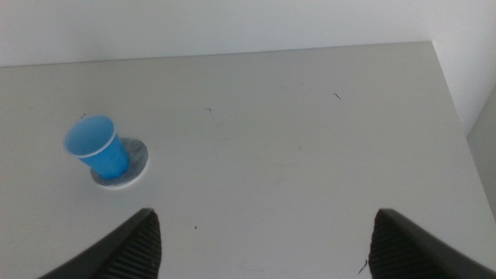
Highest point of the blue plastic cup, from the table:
10 cm
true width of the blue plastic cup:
6 cm
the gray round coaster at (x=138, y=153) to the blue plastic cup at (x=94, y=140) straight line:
9 cm
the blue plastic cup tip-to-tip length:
9 cm
